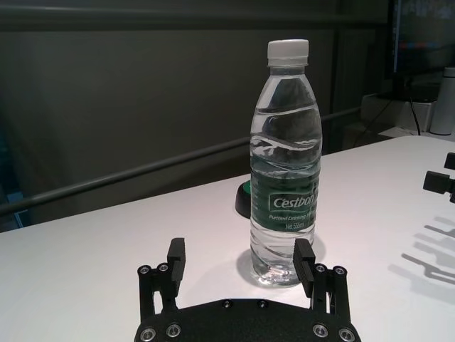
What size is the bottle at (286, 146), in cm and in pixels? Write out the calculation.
Physical size ≈ 22.7 cm
Edge pixels: (286, 40), (286, 285)
Size in pixels = 285 - 40 = 245 px
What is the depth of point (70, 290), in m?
0.302
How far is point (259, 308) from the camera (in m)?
0.108
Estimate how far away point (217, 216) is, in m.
0.417
